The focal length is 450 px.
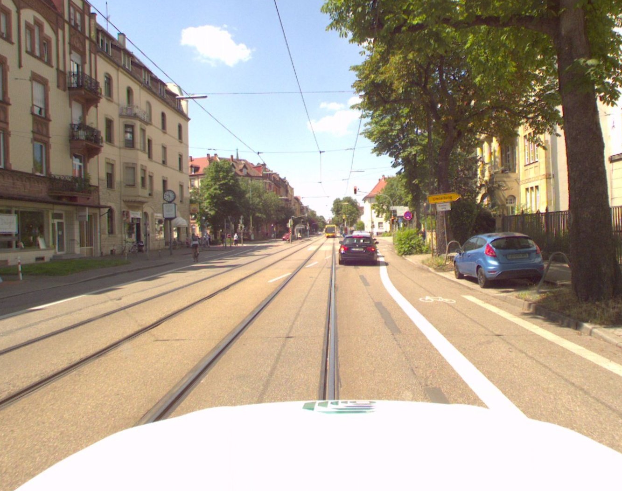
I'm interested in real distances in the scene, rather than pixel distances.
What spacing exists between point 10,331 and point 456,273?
475 inches

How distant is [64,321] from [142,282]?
744 cm

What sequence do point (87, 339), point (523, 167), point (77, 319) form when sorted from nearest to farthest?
point (87, 339) < point (77, 319) < point (523, 167)

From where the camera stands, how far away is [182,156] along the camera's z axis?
172 ft

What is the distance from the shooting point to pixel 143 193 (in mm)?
39104

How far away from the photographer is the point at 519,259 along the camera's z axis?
1161cm

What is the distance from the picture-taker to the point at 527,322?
7517 millimetres

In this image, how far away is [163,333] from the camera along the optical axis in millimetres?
7192

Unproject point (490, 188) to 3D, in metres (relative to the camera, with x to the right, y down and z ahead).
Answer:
(14.75, -4.63, 36.03)

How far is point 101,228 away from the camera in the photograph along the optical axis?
112 feet

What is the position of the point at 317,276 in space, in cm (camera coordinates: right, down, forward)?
(28, 104, 1572)

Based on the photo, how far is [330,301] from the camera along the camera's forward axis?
33.0 feet

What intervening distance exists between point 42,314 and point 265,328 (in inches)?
212

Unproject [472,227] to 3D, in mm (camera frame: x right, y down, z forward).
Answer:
(13418, -1446, 36634)

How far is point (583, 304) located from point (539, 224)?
12971 mm

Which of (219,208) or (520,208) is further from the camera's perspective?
(219,208)

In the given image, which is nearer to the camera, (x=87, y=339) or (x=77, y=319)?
(x=87, y=339)

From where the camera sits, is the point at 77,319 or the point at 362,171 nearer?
the point at 77,319

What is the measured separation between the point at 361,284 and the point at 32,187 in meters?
22.5

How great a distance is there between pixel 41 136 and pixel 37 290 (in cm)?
1625

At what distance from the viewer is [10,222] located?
24.8m

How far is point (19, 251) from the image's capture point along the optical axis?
3097cm

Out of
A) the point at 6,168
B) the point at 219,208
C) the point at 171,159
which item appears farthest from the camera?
the point at 219,208
